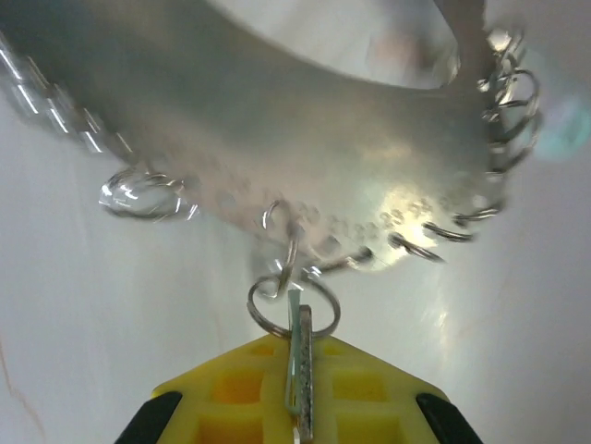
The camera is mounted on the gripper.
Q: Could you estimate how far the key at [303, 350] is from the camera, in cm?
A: approximately 7.8 centimetres
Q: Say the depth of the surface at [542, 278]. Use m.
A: approximately 0.137 metres
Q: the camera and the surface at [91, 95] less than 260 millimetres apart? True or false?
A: true
